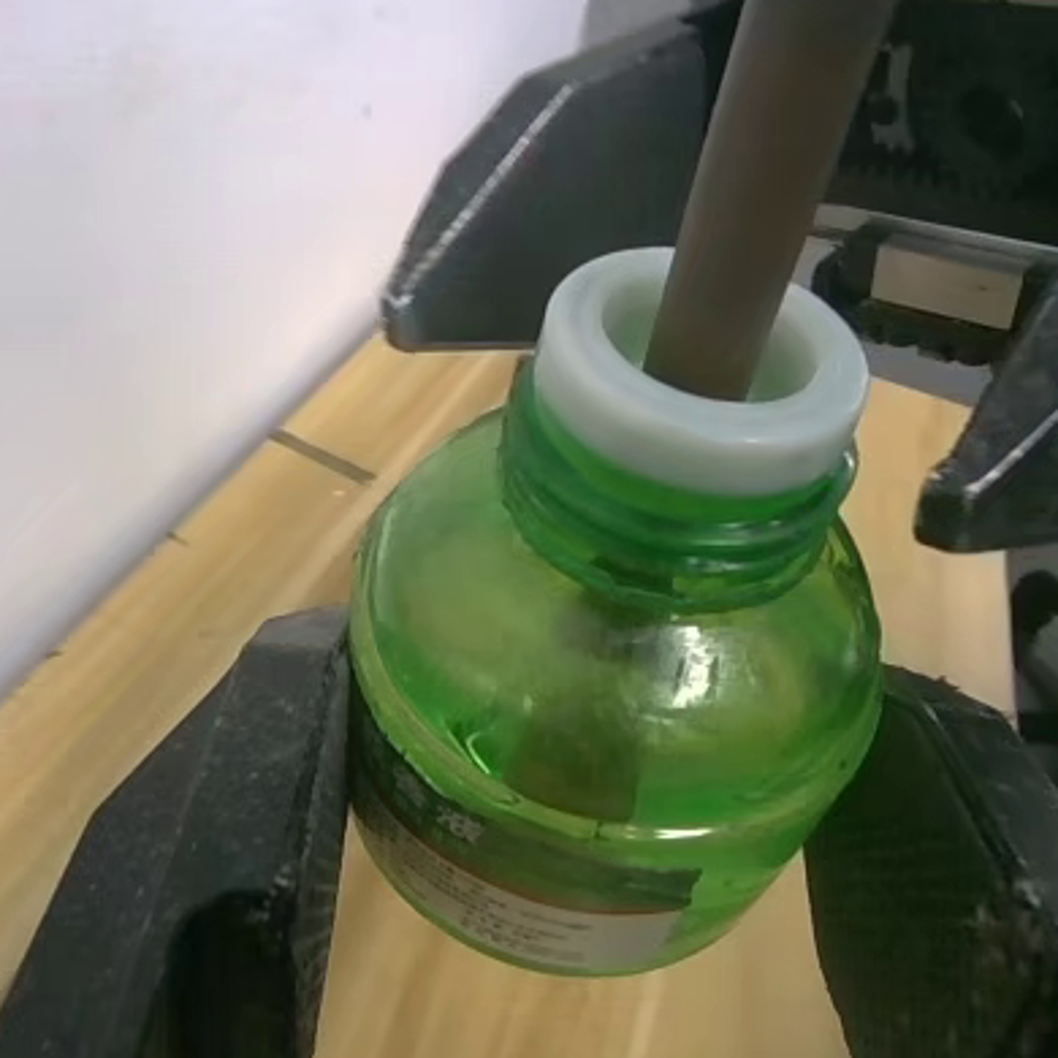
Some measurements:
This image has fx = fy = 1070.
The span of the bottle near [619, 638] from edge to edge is 1.5 inches.
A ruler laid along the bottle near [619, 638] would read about 2.2 inches.
